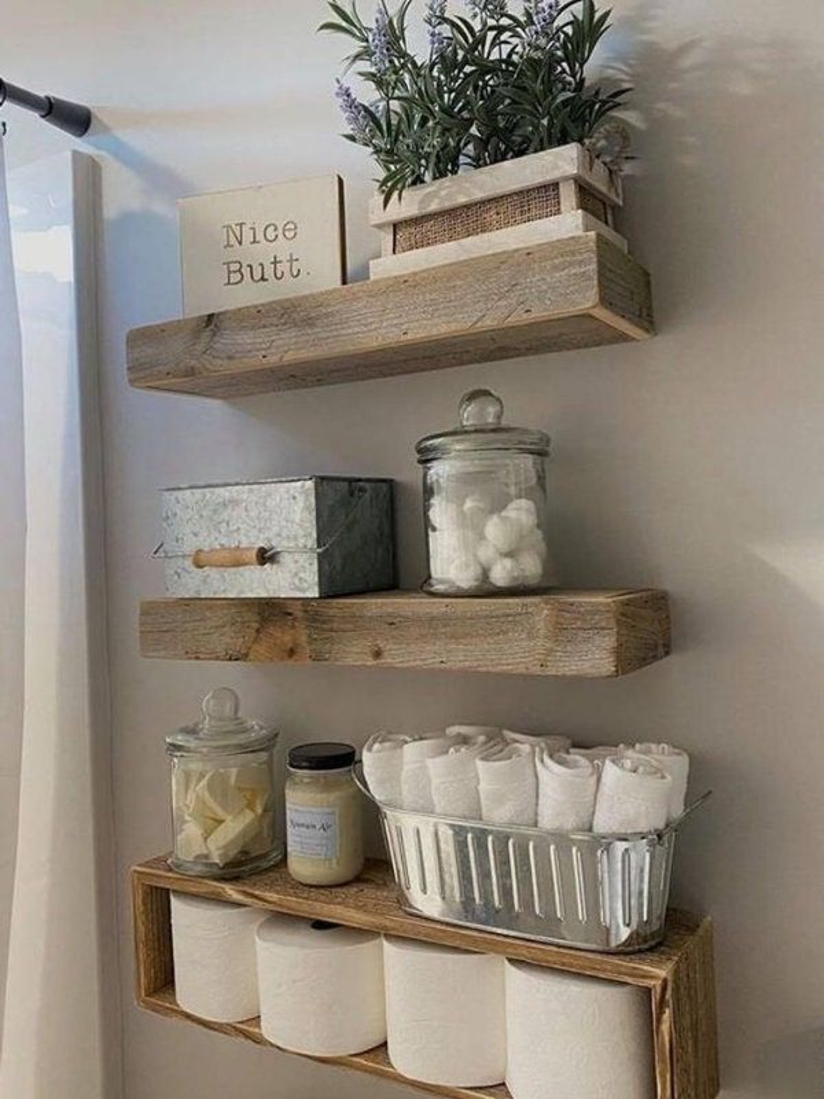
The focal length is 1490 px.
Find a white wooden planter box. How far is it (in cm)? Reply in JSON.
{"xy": [496, 210], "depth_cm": 124.5}
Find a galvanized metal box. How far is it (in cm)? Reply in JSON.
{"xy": [280, 537], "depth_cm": 134.0}
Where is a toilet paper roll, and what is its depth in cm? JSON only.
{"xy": [445, 1014], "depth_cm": 126.6}
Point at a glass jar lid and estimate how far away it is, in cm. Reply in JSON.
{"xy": [482, 432], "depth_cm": 127.9}
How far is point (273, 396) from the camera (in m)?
1.510
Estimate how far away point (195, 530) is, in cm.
139.6
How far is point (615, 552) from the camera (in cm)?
132.4
